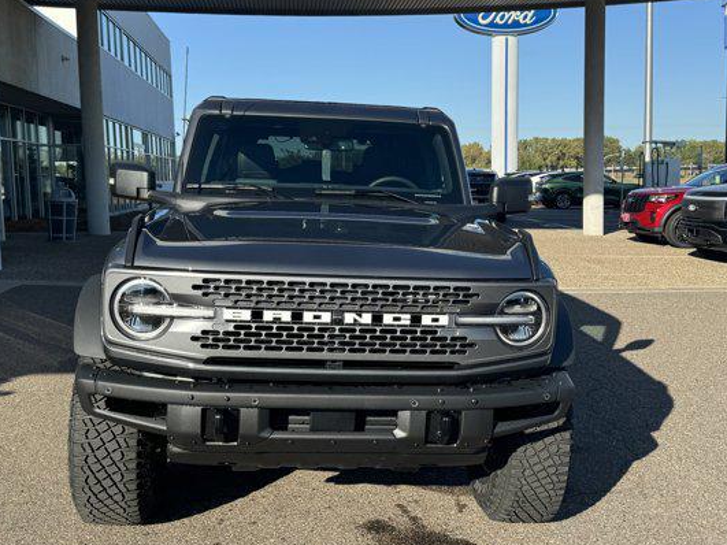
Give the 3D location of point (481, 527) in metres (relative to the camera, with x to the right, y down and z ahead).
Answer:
(0.52, 1.14, 3.46)

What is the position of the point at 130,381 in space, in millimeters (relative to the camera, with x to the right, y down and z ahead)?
(-832, 389, 2769)

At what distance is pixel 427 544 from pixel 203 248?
1565mm

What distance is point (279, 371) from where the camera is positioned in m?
2.76

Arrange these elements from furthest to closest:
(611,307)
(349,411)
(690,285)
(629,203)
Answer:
(629,203)
(690,285)
(611,307)
(349,411)

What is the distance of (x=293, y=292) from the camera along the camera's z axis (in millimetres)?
2792

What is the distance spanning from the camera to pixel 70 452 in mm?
3095

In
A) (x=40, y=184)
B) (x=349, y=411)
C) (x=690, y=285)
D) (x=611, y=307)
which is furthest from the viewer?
(x=40, y=184)

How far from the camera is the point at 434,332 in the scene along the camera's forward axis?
286 cm

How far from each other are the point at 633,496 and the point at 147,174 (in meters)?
3.08

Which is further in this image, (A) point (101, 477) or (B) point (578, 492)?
(B) point (578, 492)

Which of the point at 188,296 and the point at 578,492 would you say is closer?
the point at 188,296

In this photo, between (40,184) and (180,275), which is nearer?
(180,275)

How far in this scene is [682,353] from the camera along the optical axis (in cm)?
685

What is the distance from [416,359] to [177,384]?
0.87 metres

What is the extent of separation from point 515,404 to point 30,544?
2062 mm

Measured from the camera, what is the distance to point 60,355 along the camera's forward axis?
21.4 ft

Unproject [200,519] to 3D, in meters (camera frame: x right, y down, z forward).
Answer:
(-0.73, 1.10, 3.47)

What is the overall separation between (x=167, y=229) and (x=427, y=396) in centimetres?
129

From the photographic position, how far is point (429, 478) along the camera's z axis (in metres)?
4.04

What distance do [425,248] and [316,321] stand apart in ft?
1.82

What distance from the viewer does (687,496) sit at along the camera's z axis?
3.83 m

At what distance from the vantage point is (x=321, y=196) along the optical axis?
4126mm
